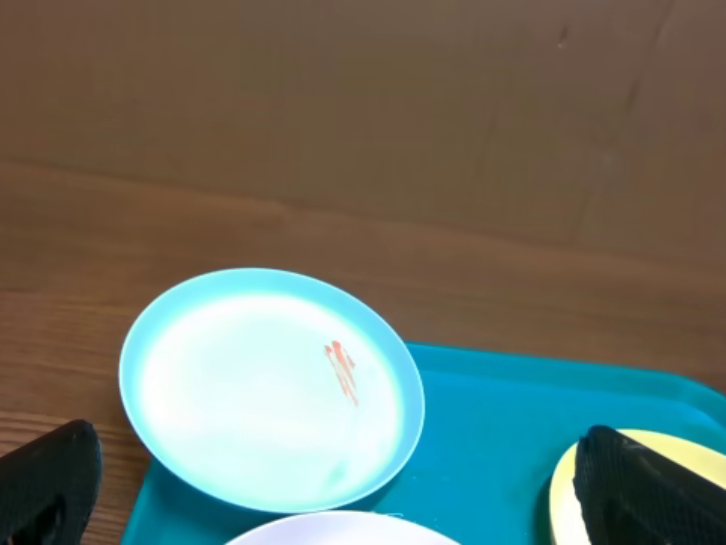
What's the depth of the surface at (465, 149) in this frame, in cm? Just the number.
58.5
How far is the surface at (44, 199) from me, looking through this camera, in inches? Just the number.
19.8
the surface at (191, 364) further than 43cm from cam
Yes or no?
No.
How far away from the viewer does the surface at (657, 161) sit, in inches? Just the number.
23.7
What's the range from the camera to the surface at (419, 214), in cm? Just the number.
62.2
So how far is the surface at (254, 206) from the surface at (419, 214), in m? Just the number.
0.204
